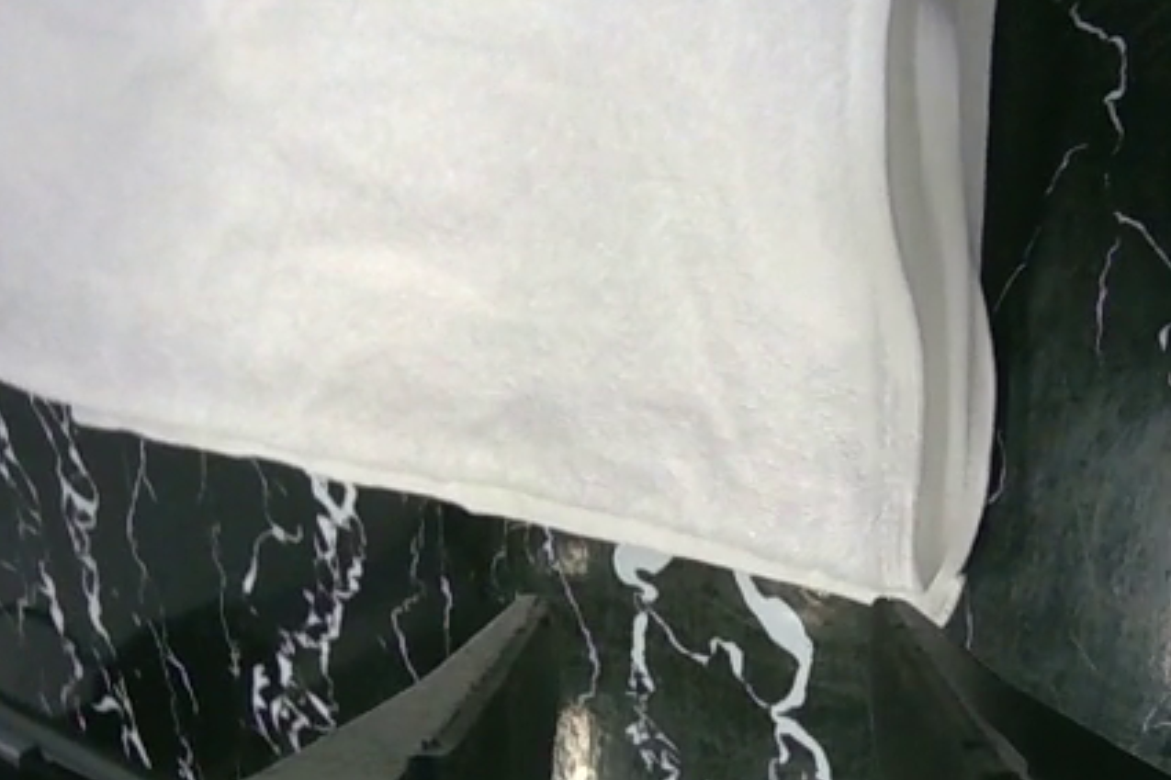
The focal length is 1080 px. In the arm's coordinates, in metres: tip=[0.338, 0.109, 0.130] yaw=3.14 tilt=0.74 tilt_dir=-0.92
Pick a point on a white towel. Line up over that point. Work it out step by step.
White towel: at (502, 169)
Going straight down, the gripper lands at: (930, 458)
Gap right in the picture: about -0.114 m
Gap up in the picture: about 0.058 m
Picture right, in the arm's axes = (cos(yaw), sin(yaw)) = (cos(3.14), sin(3.14)) = (-1.000, 0.002)
Picture up, in the arm's axes = (-sin(yaw), cos(yaw)) = (-0.002, -1.000)
Move = gap right * picture right + gap up * picture up = -0.114 * (-1.000, 0.002) + 0.058 * (-0.002, -1.000) = (0.114, -0.058) m
Target = tip + move = (0.338, 0.109) + (0.114, -0.058) = (0.452, 0.051) m
Distance to move = sqrt(0.114^2 + (-0.058)^2) = 0.128 m
Lined up already (within 0.02 m)? 0.128 >= 0.02, so no
